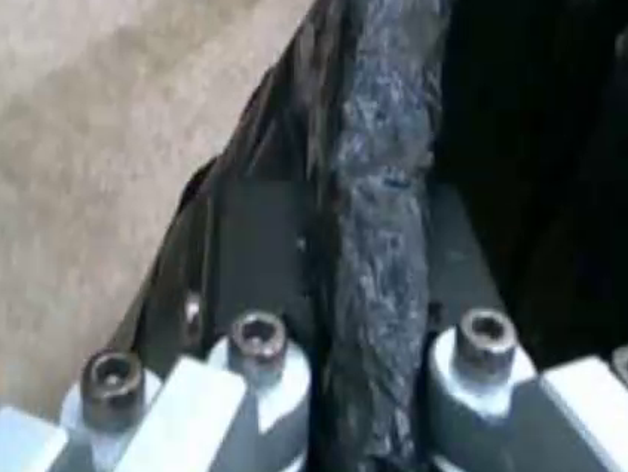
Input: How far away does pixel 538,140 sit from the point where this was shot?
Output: 20.7 cm
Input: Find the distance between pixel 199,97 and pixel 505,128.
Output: 39.6 cm
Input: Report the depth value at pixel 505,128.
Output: 19.6 cm
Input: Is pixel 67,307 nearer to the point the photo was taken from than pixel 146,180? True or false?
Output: true
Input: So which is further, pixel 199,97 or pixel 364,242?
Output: pixel 199,97
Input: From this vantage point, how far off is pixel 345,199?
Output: 10.1 cm
